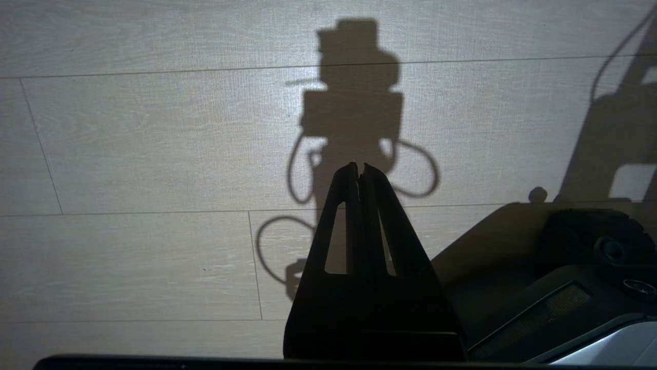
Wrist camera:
What's the camera's distance to the point at (623, 66)? No need to be exact. 42 cm
how far away is the point at (246, 58) from the camera in this shot
No need to be exact. 42 cm
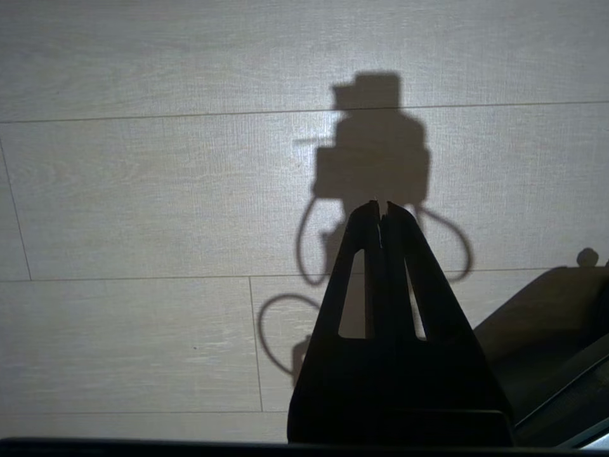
What's the camera's distance to the point at (380, 105)? No need to be exact. 46 cm
how far away is the point at (457, 251) from the camera in this shot
No need to be exact. 49 cm
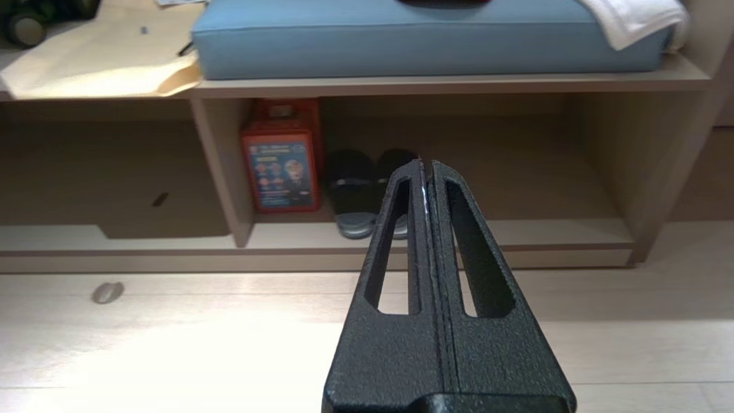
What's the camera's distance to the point at (17, 253)? No need to be exact. 97 cm
how far away is the point at (92, 176) from the camera in this shot
No need to be exact. 114 cm
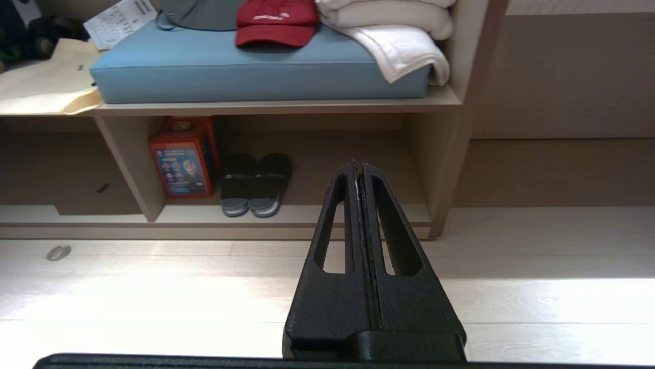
What's the camera's distance to the point at (418, 32)? No need to be exact. 72 cm
how far away is the point at (88, 114) from the camera in this shot
No need to be exact. 73 cm
